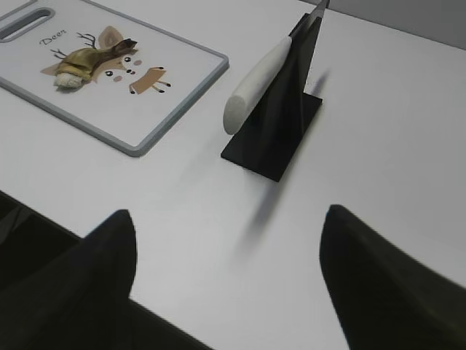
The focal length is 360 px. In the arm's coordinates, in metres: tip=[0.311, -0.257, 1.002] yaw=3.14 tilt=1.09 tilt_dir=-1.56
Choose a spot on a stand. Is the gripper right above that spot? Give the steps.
Stand: at (279, 117)
Going straight down, the gripper lands: below the picture
Gap right in the picture: about 0.060 m
Gap up in the picture: about 0.240 m
Picture right, in the arm's axes = (cos(yaw), sin(yaw)) = (cos(3.14), sin(3.14)) = (-1.000, 0.002)
Picture up, in the arm's axes = (-sin(yaw), cos(yaw)) = (-0.002, -1.000)
Move = gap right * picture right + gap up * picture up = 0.060 * (-1.000, 0.002) + 0.240 * (-0.002, -1.000) = (-0.060, -0.240) m
New position = tip + move = (0.311, -0.257) + (-0.060, -0.240) = (0.251, -0.497) m
Distance to move = sqrt((-0.060)^2 + (-0.240)^2) = 0.247 m
Lined up (within 0.02 m)? 0.247 >= 0.02, so no
